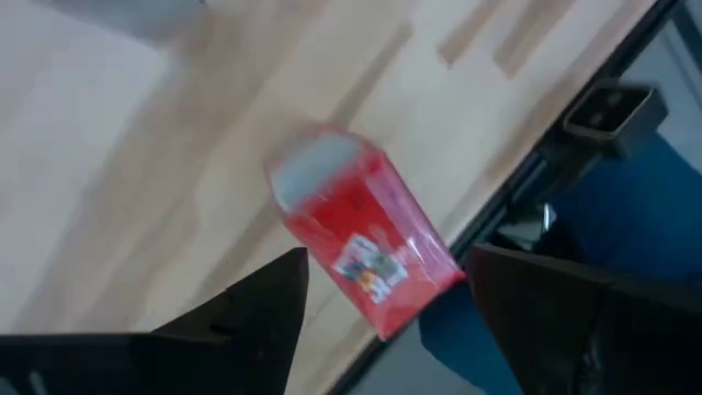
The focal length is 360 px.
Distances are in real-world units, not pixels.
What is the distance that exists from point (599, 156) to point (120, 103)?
12.21 inches

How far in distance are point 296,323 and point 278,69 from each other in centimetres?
17.0

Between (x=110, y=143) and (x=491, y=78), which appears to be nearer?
(x=110, y=143)

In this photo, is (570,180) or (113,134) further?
(570,180)

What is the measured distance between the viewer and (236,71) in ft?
0.688

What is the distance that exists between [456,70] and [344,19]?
8.6 centimetres

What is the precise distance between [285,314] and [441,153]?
8.31 inches

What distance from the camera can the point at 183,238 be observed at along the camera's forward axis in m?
0.236

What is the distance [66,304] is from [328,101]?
21.6 centimetres

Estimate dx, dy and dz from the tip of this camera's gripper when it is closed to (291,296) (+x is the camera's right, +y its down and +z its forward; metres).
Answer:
(-0.025, 0.004, -0.023)

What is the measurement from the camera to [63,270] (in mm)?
221

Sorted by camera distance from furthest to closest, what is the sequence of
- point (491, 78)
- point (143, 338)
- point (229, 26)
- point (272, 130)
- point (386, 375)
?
1. point (386, 375)
2. point (491, 78)
3. point (272, 130)
4. point (229, 26)
5. point (143, 338)

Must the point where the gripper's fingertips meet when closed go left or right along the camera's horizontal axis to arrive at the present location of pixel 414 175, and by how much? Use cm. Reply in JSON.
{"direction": "right", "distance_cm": 3.5}

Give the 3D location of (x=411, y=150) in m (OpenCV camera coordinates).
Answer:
(0.042, -0.036, 0.260)

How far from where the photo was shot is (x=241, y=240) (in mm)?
248

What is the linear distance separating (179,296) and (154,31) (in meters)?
0.171

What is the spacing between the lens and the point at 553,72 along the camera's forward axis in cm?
27.0

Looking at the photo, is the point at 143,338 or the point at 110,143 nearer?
the point at 143,338

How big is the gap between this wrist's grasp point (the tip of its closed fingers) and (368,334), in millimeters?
224

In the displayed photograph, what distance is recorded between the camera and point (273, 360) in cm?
7.6

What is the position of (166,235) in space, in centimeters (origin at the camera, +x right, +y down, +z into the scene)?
(-12.3, 2.3, 23.2)

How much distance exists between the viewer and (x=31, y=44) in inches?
7.07

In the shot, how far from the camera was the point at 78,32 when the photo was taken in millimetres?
183

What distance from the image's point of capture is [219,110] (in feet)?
0.704

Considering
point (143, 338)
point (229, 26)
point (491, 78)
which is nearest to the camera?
point (143, 338)

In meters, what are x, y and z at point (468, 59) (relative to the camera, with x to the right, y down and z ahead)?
(0.080, -0.099, 0.247)

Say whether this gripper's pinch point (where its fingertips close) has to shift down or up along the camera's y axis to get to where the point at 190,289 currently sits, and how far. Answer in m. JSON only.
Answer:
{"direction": "down", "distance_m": 0.043}
